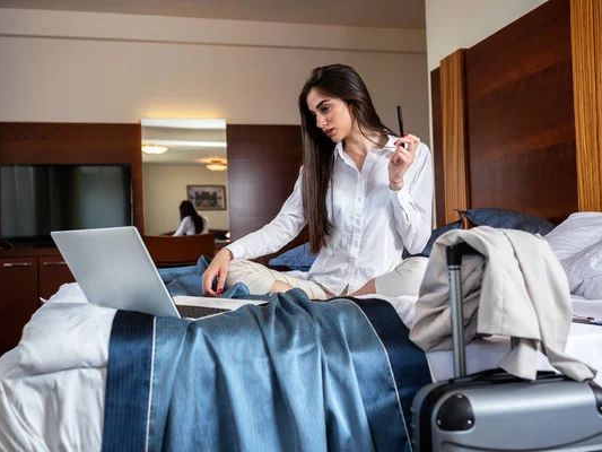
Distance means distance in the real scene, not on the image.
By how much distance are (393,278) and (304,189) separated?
658 mm

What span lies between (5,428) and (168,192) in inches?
163

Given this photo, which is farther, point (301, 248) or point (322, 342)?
point (301, 248)

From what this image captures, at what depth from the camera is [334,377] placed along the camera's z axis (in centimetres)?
122

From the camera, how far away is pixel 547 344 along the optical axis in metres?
1.11

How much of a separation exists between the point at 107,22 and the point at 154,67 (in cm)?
49

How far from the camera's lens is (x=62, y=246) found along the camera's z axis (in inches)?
53.2

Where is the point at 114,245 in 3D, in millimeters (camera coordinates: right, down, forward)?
(-365, 39, 1221)

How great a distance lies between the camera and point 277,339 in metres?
1.23

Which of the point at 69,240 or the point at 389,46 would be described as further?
the point at 389,46

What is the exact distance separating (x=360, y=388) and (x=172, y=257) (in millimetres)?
3076

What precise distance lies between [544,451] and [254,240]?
1281 mm

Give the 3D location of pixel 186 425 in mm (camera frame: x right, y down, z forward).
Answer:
(-212, 370, 1159)

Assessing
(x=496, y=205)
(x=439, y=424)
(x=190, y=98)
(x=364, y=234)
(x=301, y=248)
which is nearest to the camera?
(x=439, y=424)

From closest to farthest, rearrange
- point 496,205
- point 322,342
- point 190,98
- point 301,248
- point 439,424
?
point 439,424, point 322,342, point 496,205, point 301,248, point 190,98

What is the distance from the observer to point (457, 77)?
3.51 m

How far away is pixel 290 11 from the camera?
509cm

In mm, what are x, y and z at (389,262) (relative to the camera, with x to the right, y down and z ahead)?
(294, 122, 2083)

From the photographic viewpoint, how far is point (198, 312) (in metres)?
1.47

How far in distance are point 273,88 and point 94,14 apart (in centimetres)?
156

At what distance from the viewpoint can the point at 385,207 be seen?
82.3 inches

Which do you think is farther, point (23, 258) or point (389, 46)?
point (389, 46)

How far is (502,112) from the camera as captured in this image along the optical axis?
10.4 ft
